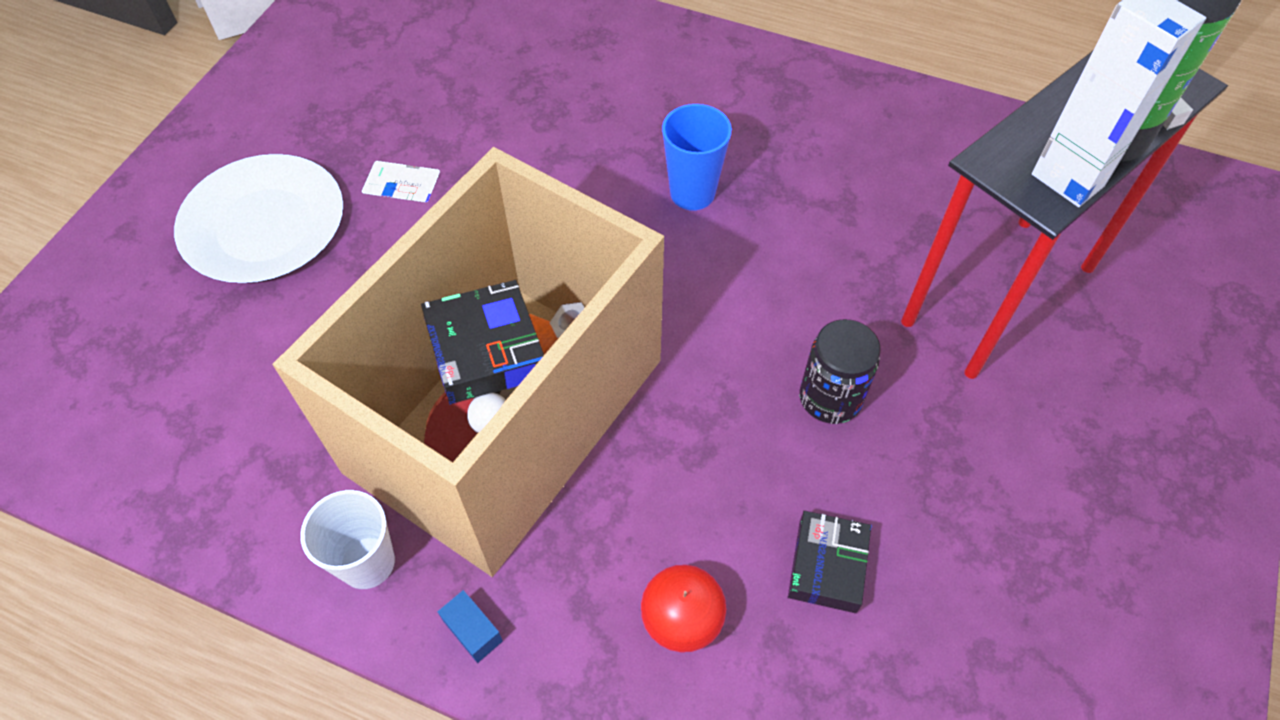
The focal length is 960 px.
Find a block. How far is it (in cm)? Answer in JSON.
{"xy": [470, 626], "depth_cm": 88.7}
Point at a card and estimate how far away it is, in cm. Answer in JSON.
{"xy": [401, 181], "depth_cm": 121.1}
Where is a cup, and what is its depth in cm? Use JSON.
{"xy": [695, 168], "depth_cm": 110.9}
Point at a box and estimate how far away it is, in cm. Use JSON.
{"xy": [1115, 94], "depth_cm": 74.1}
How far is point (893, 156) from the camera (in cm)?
123.2
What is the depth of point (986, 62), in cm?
219.9
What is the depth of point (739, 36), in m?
1.351
